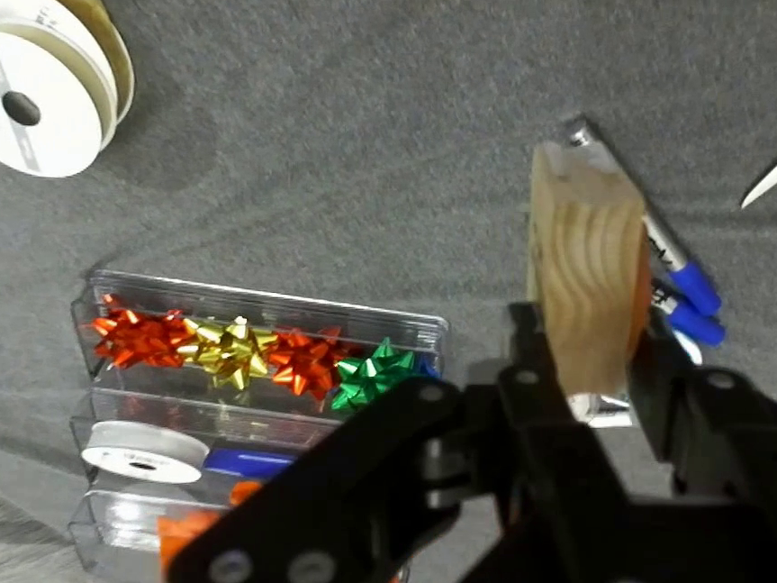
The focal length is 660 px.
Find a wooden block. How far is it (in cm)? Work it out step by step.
Pixel: (589, 273)
Edge pixels: (588, 164), (588, 392)
Apparent size = 392 − 164 = 228 px
True size ≈ 5.8 cm
Distance from the camera = focal length × true size ÷ apparent size = 660 × 5.8 ÷ 228 = 16.8 cm
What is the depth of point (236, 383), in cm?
50.5
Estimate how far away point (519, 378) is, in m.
0.127
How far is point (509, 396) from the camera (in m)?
0.120
